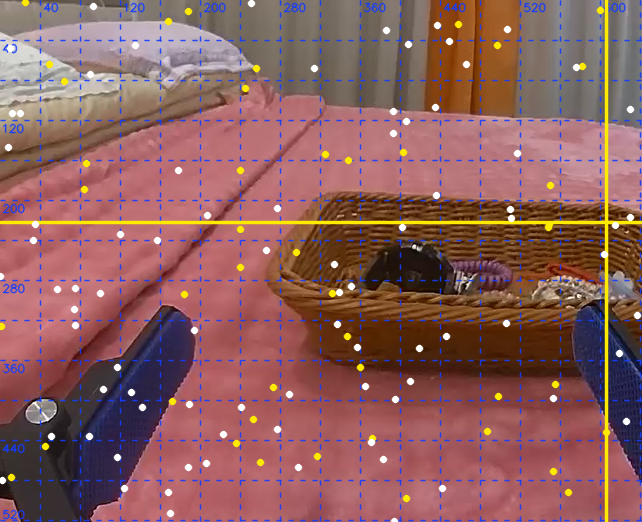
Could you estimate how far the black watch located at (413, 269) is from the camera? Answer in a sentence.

The distance from the camera to the black watch located at (413, 269) is 30.5 cm.

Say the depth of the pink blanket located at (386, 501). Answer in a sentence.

The range from the camera to the pink blanket located at (386, 501) is 18.9 cm.

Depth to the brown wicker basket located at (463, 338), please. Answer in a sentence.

The brown wicker basket located at (463, 338) sits 24.7 cm from the camera.

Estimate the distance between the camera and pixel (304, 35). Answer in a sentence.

The estimated depth of pixel (304, 35) from the camera is 189.4 cm.

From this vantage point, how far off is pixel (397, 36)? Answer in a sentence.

Pixel (397, 36) has a depth from the camera of 183.4 cm.

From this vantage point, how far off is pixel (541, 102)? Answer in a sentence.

In camera coordinates, pixel (541, 102) has a depth of 189.3 cm.

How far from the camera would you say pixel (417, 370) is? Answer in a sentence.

Pixel (417, 370) has a depth from the camera of 27.4 cm.

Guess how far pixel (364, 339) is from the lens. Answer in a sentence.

From the viewpoint of this photo, pixel (364, 339) is 26.3 cm away.

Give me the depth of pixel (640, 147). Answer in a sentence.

The depth at pixel (640, 147) is 97.9 cm.

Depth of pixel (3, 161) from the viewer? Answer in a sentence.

Looking through the camera, pixel (3, 161) is about 42.9 cm away.

